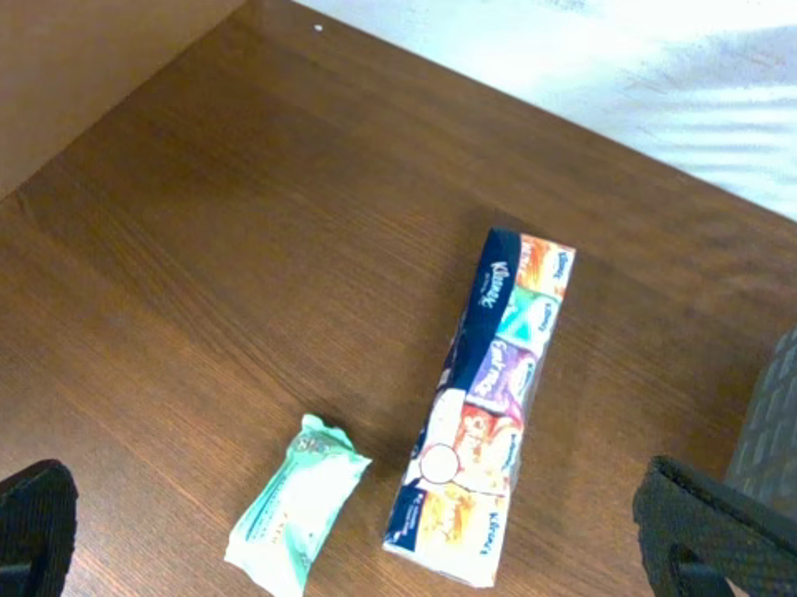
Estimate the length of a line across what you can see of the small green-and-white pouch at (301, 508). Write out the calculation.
Actual size ≈ 5.7 cm
Edges: (264, 489), (333, 526)
Size in the image = √((333 − 264)² + (526 − 489)²) = 78 px
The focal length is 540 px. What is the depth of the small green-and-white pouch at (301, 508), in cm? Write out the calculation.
Distance from the camera = focal length × actual size ÷ size in the image = 540 × 5.7 ÷ 78 = 39.5 cm
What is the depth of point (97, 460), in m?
0.429
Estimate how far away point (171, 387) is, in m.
0.456
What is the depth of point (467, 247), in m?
0.517
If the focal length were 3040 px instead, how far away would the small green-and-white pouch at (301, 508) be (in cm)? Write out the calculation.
Distance from the camera = focal length × actual size ÷ size in the image = 3040 × 5.7 ÷ 78 = 222.2 cm
